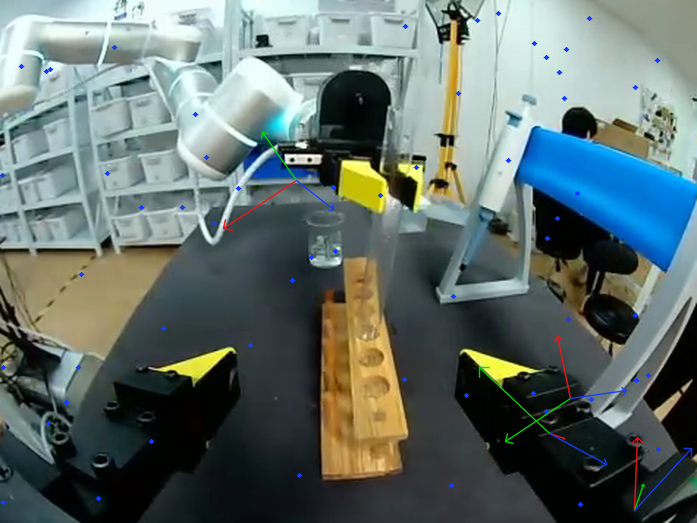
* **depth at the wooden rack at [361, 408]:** 0.202 m
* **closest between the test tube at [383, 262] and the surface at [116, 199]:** the test tube at [383, 262]
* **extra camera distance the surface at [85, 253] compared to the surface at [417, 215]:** 1.415 m
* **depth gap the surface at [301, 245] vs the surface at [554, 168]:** 0.347 m
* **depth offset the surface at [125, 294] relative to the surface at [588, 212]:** 1.416 m
